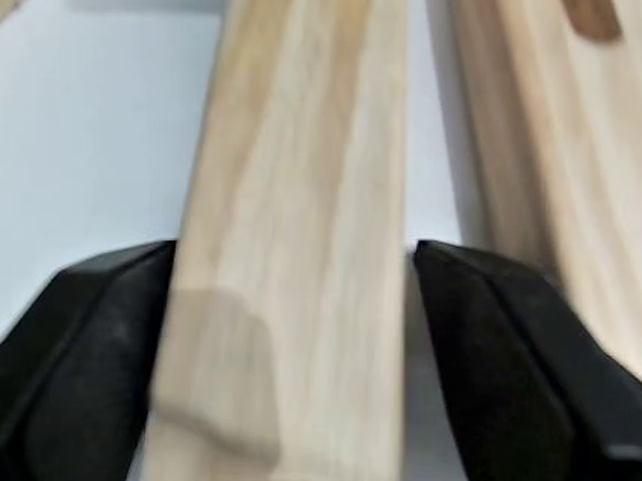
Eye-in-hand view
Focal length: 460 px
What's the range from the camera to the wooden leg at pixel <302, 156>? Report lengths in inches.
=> 3.3 inches
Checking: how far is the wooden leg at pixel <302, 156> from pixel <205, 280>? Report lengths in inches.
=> 1.1 inches
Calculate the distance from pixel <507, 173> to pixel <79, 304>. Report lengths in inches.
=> 3.3 inches
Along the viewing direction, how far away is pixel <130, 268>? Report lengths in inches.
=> 2.9 inches
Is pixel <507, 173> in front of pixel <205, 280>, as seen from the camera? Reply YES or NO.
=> NO
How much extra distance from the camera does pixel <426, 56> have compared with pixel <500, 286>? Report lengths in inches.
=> 1.8 inches
